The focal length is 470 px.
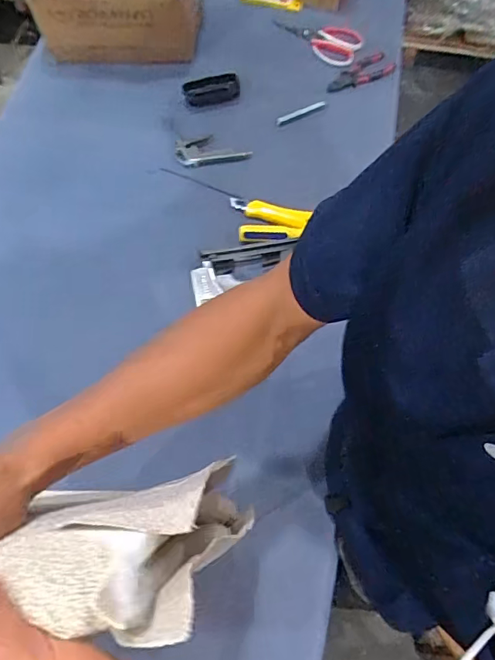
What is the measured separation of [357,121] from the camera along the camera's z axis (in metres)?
0.933

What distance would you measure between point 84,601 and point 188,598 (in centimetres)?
6.4

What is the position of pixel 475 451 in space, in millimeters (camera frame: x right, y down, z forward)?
(183, 97, 373)

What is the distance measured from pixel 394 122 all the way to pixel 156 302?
0.629 meters

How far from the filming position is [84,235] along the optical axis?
2.583 feet

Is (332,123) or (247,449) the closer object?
(247,449)

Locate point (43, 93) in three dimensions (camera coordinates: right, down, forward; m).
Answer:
(-0.370, -0.428, 0.844)

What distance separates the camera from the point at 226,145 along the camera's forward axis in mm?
878

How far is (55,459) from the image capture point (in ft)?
0.984

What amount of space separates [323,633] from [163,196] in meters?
0.725

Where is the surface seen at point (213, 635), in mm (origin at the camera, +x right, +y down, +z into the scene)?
(-42, 384, 585)

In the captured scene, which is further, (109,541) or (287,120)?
(287,120)

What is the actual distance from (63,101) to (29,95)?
0.182 ft

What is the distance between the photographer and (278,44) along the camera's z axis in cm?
94.1

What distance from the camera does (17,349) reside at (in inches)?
29.76

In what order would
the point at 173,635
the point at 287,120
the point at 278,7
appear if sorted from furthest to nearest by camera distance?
1. the point at 278,7
2. the point at 287,120
3. the point at 173,635

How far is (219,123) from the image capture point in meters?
0.901

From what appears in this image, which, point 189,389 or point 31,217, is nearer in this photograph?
point 189,389

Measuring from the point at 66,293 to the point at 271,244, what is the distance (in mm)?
346

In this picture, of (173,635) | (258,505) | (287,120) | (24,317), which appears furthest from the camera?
(287,120)

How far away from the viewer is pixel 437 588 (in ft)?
1.213

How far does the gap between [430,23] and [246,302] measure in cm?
177.7

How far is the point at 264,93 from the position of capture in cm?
89.8
